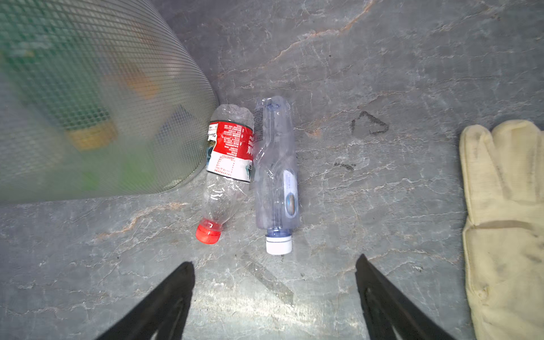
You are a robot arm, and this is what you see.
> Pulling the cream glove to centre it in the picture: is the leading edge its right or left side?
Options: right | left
left
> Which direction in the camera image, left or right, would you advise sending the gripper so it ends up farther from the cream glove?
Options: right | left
left
